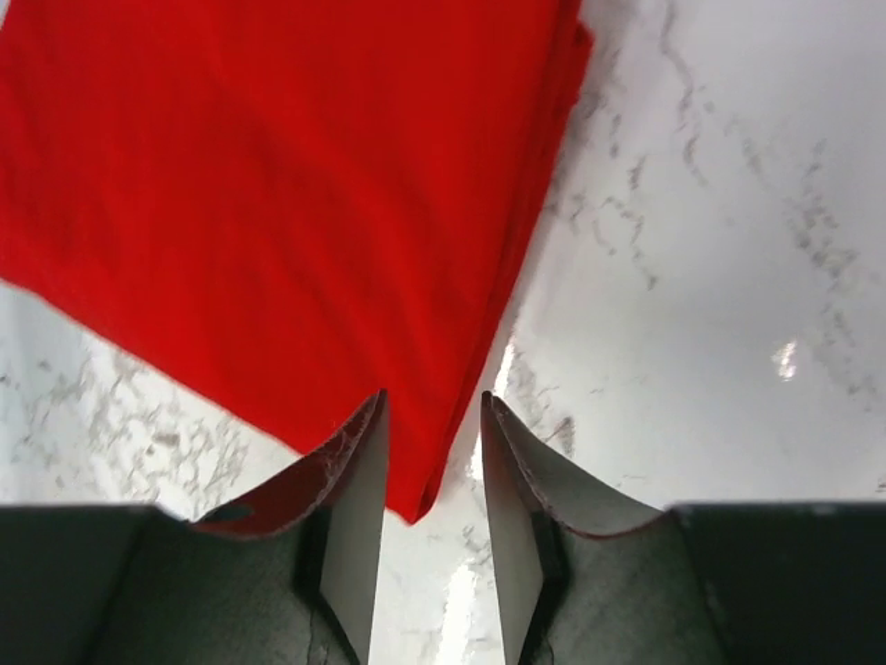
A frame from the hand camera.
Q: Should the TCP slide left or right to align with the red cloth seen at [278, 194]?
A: For the red cloth seen at [278, 194], it's left.
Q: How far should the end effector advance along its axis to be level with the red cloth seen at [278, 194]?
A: Approximately 4 inches.
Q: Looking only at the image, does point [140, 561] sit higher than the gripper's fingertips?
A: No.
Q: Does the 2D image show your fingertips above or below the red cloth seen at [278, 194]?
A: The fingertips appear below the red cloth seen at [278, 194] in the 2D image.
